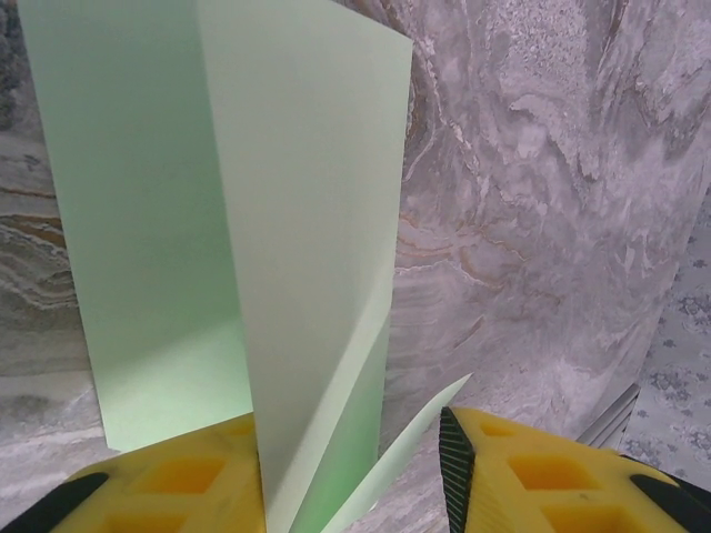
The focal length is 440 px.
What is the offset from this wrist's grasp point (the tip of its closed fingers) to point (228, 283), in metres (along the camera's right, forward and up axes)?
(-0.035, 0.019, 0.031)

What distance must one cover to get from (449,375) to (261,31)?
168mm

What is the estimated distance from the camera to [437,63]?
13.9 centimetres

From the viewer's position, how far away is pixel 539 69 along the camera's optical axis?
0.180m

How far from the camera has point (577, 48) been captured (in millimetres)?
196

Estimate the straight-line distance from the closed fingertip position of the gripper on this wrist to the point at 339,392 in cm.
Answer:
6.6

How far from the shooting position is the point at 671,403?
59.2 centimetres

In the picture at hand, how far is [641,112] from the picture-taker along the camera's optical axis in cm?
27.8

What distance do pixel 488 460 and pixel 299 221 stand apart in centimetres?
7.8

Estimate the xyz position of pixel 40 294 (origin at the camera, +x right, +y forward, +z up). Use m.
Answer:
(-0.063, 0.084, -0.005)

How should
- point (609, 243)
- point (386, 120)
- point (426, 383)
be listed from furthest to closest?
point (609, 243) → point (426, 383) → point (386, 120)

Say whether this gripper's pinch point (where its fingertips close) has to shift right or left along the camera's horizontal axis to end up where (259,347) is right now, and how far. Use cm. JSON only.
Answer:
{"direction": "left", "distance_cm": 3.0}

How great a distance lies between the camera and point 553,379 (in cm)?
32.8

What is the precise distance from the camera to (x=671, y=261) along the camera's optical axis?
0.497 metres

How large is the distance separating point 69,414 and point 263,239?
0.194 feet

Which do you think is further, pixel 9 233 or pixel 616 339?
pixel 616 339

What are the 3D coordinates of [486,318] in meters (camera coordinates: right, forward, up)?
(0.063, 0.218, -0.025)

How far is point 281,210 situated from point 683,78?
1.140 feet

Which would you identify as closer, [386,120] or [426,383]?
[386,120]

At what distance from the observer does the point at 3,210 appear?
0.076 m

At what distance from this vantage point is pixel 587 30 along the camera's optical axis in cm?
19.7

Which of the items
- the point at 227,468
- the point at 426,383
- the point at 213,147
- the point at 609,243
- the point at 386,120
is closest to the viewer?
the point at 227,468

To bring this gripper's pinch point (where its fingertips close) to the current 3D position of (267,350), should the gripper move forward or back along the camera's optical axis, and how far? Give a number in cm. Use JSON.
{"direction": "forward", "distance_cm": 3.4}

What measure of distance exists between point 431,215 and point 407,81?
0.161 ft

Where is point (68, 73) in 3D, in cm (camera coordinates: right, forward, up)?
(-5.2, 7.6, 3.4)

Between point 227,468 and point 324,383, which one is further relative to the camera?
point 324,383

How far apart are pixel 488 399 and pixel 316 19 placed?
219 mm
